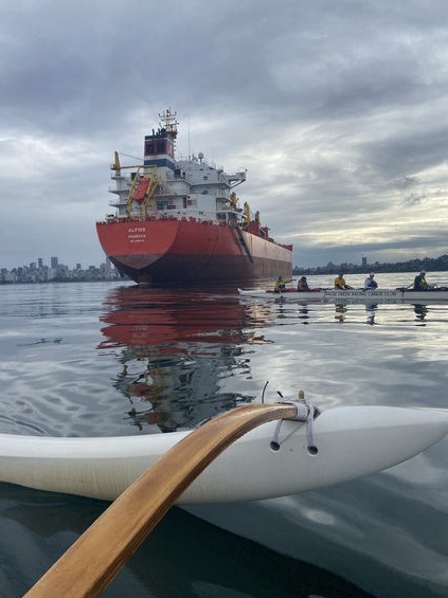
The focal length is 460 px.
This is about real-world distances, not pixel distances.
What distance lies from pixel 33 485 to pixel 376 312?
1469 centimetres

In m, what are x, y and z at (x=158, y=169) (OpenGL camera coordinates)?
(-5.54, 10.90, -38.33)

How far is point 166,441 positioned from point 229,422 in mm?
851

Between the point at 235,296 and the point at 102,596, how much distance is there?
22.2 meters

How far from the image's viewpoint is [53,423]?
490 centimetres

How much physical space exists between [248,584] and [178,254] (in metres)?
28.7

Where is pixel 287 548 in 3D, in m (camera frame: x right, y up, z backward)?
(0.37, -1.46, -2.66)

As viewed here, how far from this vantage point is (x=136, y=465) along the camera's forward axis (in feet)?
9.86

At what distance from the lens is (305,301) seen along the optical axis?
22951mm

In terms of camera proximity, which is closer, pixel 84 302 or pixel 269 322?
pixel 269 322

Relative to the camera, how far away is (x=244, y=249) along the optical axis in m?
39.0

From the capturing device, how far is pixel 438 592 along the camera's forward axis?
89.9 inches

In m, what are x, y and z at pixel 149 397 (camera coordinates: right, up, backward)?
(-0.94, -1.24, -5.73)

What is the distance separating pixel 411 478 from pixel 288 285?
5748 cm

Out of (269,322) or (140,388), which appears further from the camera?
(269,322)

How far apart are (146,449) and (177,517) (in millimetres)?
489

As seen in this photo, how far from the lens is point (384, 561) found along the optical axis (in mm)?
2521

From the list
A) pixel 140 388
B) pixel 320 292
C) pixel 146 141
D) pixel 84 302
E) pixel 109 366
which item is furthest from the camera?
pixel 146 141

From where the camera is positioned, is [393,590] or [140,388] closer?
[393,590]

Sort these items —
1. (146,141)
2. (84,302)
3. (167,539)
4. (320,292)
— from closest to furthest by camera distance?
(167,539) → (320,292) → (84,302) → (146,141)

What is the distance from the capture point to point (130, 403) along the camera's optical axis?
17.9 feet

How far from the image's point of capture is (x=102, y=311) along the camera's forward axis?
64.3ft

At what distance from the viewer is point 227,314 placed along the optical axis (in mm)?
16034
